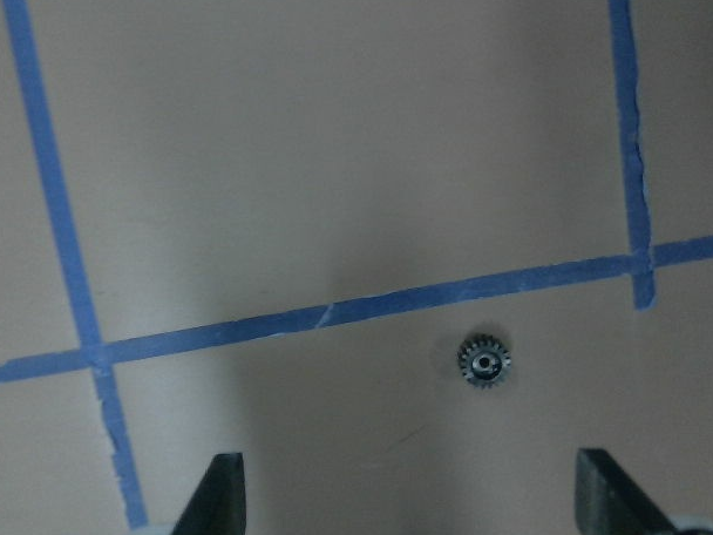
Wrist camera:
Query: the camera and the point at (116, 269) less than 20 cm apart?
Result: No
